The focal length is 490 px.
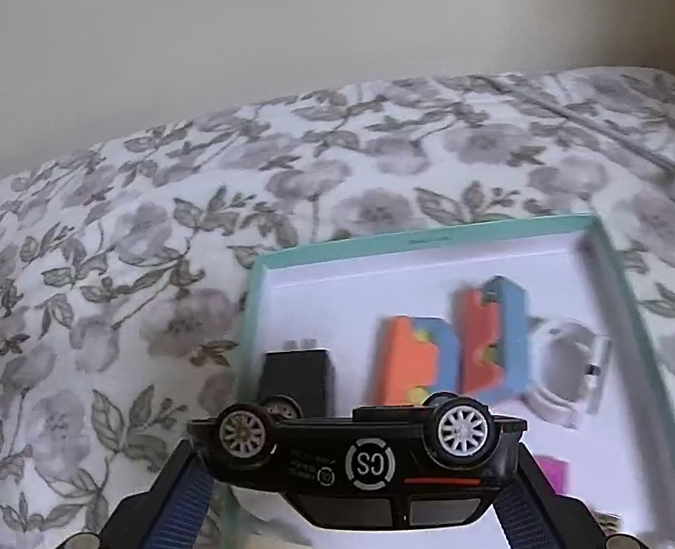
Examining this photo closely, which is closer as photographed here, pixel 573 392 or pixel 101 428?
pixel 573 392

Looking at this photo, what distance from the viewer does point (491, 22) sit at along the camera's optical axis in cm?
46.1

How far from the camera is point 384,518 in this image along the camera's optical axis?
3.49 inches

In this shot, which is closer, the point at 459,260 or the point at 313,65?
the point at 459,260

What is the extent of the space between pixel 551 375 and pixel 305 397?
5.30 inches

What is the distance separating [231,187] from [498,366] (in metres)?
0.289

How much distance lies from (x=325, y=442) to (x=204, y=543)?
20.5cm

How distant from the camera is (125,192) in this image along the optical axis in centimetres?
47.9

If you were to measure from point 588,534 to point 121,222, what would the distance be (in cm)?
45.2

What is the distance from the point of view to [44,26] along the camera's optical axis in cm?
46.8

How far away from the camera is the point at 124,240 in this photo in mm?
420

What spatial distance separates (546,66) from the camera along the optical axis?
1.596 ft

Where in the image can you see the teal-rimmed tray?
(618, 342)

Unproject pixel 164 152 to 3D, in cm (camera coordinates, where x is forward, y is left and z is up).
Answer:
(50.8, 18.9, 13.6)

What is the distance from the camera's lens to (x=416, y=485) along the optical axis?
86 millimetres

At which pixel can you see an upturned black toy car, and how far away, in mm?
(359,462), 89 mm

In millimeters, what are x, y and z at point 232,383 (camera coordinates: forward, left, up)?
(306, 67, -69)

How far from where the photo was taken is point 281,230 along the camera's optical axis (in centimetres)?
38.0

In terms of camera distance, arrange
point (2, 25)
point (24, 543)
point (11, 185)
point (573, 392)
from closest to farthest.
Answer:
point (573, 392) → point (24, 543) → point (2, 25) → point (11, 185)
